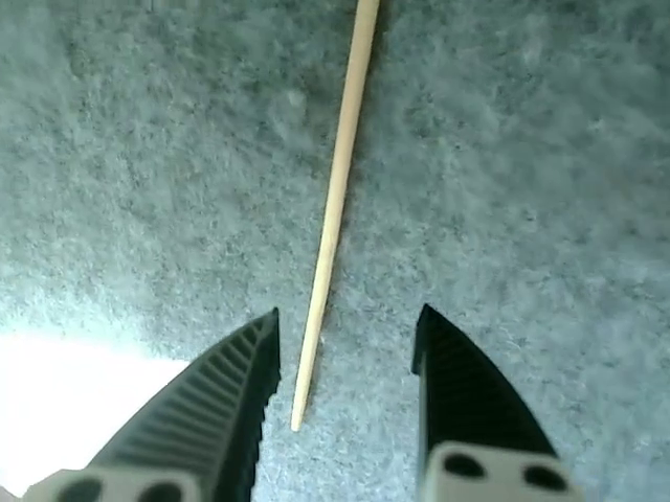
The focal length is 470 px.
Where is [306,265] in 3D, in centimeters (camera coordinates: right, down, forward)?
(-1.0, 0.5, 18.3)

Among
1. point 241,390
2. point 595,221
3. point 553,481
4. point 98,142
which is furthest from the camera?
point 98,142

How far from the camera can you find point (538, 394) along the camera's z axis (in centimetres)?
17.4

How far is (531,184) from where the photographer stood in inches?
5.65

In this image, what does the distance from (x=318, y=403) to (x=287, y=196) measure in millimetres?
98

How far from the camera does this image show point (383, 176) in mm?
158

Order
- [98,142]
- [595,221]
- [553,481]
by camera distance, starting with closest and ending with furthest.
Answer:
[553,481]
[595,221]
[98,142]

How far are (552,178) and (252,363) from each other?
3.99 inches

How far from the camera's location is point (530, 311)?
0.160 m

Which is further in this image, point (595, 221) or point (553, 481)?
point (595, 221)

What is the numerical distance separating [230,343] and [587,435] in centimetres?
14.0

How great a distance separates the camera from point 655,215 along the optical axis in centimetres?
13.6

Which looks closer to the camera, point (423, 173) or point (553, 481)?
point (553, 481)

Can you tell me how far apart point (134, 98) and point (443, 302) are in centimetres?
13.8

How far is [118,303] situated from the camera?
23.6 centimetres

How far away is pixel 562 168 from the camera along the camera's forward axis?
5.48 inches

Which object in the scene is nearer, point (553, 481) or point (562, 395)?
point (553, 481)

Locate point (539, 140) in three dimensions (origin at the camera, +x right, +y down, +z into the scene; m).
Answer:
(0.060, -0.032, 0.138)

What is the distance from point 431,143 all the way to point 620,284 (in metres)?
0.073

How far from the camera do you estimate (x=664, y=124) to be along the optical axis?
4.98 inches

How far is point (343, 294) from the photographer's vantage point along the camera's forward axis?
0.183 metres

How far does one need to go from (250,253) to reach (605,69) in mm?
135

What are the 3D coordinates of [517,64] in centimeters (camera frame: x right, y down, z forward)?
(5.1, -5.2, 13.1)
